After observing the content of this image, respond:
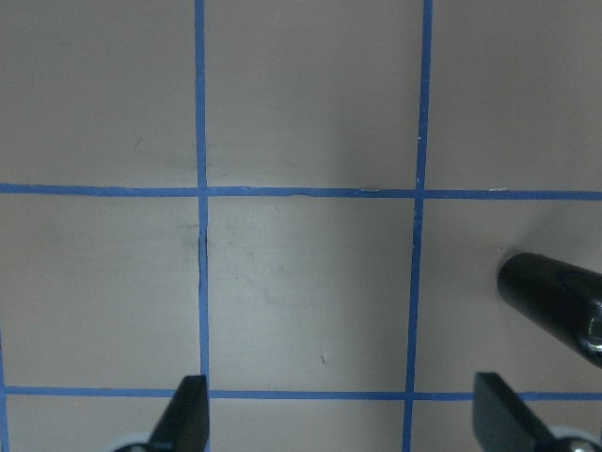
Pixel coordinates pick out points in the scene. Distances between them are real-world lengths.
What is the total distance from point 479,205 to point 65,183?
0.462 meters

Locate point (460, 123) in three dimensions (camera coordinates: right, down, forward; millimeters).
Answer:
(170, -111, 476)

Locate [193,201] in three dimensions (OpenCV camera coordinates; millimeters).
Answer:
(-125, -27, 485)

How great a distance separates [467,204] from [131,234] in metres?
0.379

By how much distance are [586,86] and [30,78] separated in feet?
1.978

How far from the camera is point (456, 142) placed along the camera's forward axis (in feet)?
1.570

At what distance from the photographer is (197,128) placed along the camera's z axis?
475mm

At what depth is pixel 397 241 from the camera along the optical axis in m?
0.492

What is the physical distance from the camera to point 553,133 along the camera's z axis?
0.478 metres

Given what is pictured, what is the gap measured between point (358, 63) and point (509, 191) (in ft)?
0.718

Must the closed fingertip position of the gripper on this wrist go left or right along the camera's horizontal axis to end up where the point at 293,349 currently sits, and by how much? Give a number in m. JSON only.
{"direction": "left", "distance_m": 0.026}

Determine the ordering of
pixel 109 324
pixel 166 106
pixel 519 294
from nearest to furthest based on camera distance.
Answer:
pixel 519 294 < pixel 166 106 < pixel 109 324

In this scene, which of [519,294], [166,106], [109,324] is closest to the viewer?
[519,294]

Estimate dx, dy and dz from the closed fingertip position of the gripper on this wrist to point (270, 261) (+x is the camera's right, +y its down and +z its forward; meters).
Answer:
(-0.051, -0.017, 0.334)

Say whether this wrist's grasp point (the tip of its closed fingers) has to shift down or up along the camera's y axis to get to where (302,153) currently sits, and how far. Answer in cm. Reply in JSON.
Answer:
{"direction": "up", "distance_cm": 13.8}

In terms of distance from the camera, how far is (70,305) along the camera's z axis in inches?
19.66

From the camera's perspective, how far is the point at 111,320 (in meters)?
0.502

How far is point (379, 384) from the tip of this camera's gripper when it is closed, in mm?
383

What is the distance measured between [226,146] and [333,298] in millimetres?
209

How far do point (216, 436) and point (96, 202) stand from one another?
0.307 m

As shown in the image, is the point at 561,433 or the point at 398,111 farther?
the point at 561,433

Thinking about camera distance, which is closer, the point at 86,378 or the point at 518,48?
the point at 518,48

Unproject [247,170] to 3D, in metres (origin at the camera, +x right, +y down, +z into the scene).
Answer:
(-0.063, -0.060, 0.481)

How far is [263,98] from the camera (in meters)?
0.471

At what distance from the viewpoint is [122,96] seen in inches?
18.53

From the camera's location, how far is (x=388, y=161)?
481mm

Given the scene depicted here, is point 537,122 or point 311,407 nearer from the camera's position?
point 537,122
